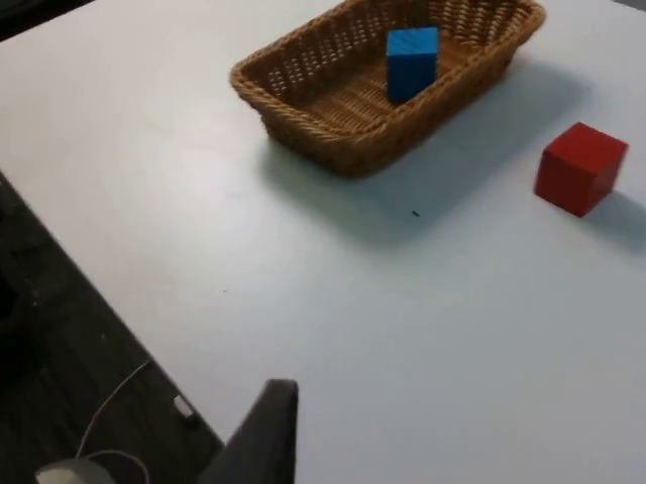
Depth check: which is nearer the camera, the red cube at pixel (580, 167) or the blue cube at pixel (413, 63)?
red cube
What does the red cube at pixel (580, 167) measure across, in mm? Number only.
70
